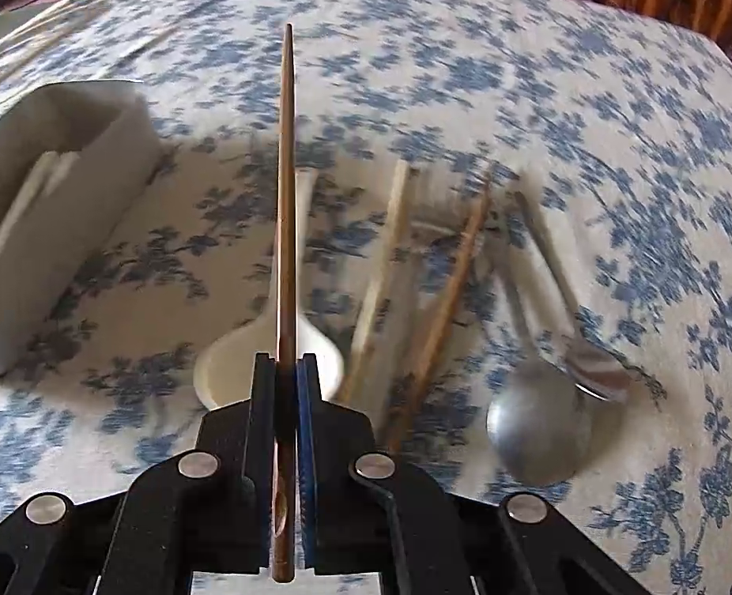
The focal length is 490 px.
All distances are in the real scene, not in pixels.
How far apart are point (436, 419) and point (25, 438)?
0.184 meters

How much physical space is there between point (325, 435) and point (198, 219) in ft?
0.678

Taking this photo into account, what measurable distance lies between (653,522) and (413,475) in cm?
15.2

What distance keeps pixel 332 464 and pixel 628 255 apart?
23.0 cm

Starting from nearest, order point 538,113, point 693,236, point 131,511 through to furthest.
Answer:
point 131,511 < point 693,236 < point 538,113

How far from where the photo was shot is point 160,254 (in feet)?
0.812

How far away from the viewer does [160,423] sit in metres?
0.189

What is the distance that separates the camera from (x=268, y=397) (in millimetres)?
102

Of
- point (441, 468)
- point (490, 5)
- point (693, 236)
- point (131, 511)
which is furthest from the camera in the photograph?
point (490, 5)

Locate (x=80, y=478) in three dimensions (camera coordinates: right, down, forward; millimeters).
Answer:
(-116, 81, 170)

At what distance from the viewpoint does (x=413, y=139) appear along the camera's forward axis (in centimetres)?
30.9

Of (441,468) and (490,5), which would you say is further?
(490,5)

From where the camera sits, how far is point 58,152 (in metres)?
0.311

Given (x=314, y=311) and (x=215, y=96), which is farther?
(x=215, y=96)

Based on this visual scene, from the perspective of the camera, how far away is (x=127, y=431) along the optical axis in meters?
0.186

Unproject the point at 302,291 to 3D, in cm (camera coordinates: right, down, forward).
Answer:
(-3.1, -0.3, 23.4)

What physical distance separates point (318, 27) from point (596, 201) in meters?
0.327

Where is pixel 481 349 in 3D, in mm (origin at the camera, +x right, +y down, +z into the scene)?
(52, 24, 214)

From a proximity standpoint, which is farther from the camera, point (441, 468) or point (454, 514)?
point (441, 468)

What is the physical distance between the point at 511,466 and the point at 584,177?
196 mm

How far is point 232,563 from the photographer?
68 millimetres

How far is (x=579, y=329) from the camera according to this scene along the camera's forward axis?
0.719 ft

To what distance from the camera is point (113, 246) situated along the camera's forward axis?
25.1cm
